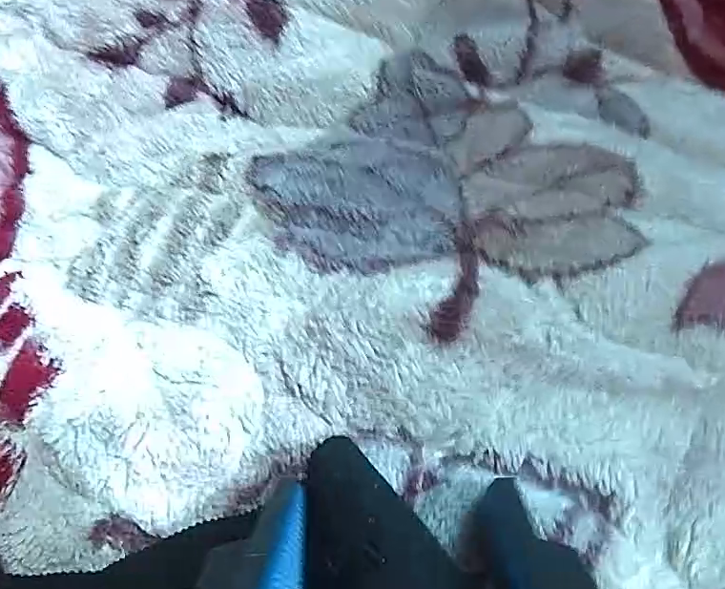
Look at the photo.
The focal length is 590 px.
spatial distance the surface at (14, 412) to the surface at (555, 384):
15 cm
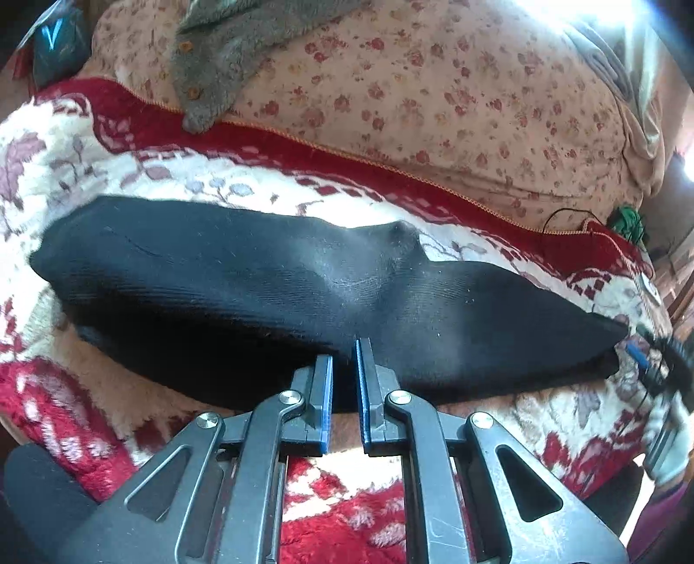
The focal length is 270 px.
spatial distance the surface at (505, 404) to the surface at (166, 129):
57 cm
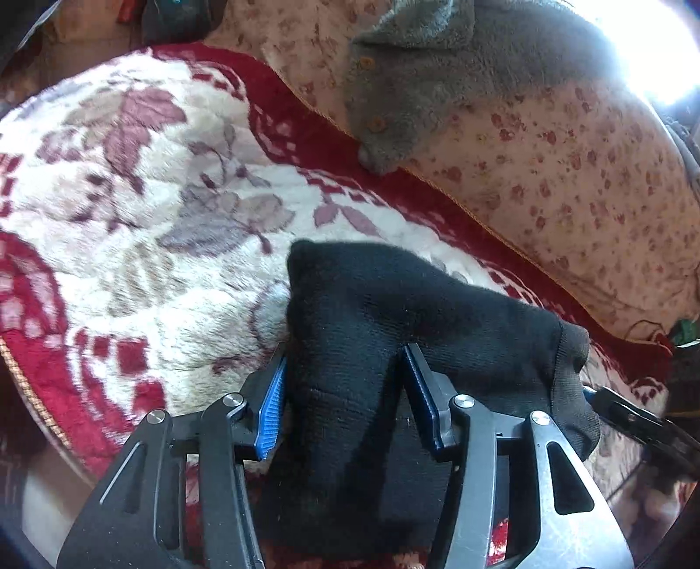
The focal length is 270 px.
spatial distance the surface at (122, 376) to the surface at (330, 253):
15 cm
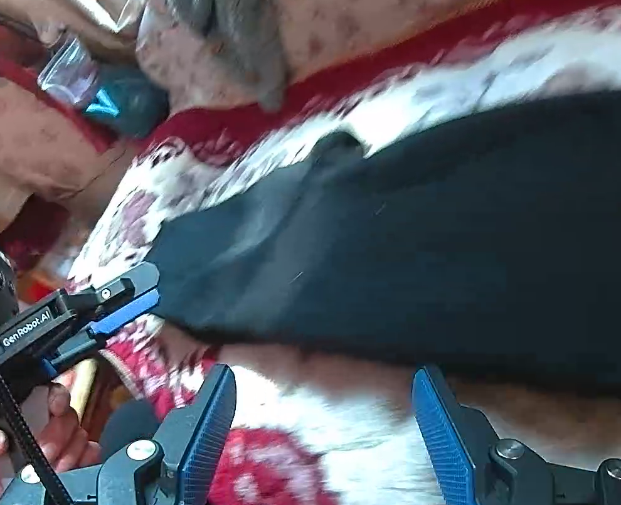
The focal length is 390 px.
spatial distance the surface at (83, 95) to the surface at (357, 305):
115 cm
